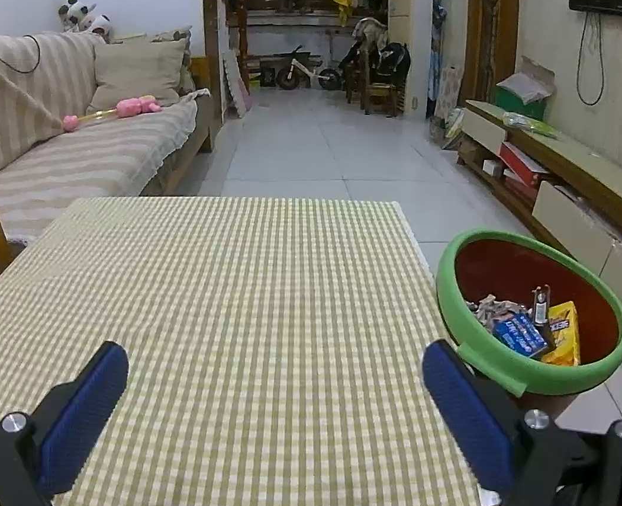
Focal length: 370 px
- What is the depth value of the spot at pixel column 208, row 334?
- Looks like 12.4 in.
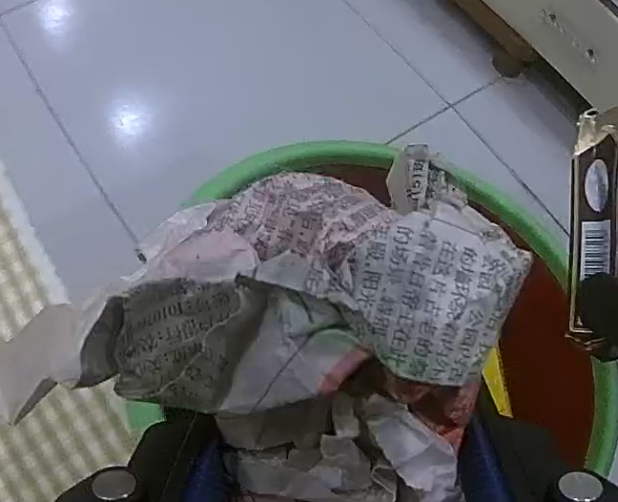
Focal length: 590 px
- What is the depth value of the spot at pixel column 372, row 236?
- Looks like 3.2 in.
